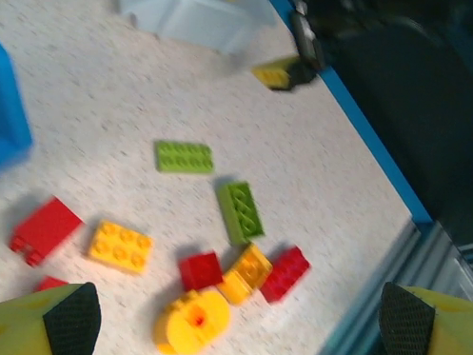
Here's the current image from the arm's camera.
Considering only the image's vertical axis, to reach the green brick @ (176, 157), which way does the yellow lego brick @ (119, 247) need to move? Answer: Up.
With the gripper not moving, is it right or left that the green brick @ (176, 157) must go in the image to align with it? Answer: Right.
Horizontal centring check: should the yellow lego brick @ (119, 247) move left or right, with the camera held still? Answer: Right.
